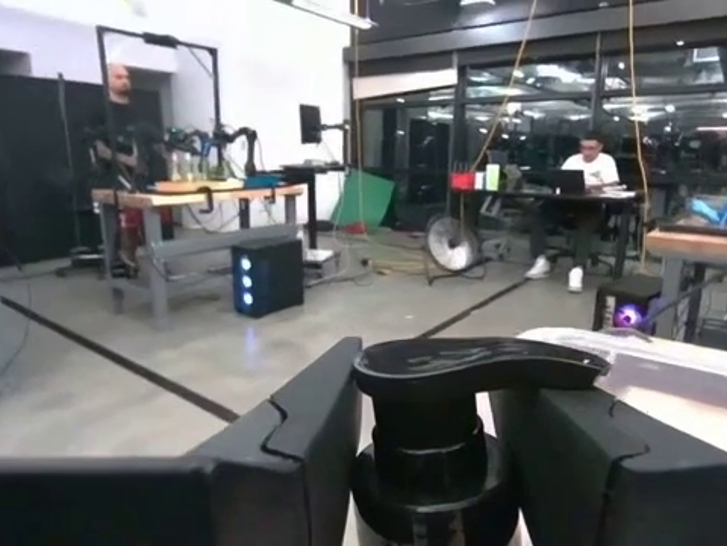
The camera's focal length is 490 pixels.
> Depth estimate for the spot at <508, 76>, please.
Around 461 cm.
> Depth estimate for the spot at <606, 143>, please.
Around 411 cm.
> Depth estimate for the spot at <509, 193>, please.
Around 396 cm.
> Depth estimate for the spot at <118, 149>, please.
Around 321 cm.
> Depth estimate for the spot at <673, 105>, please.
Around 384 cm.
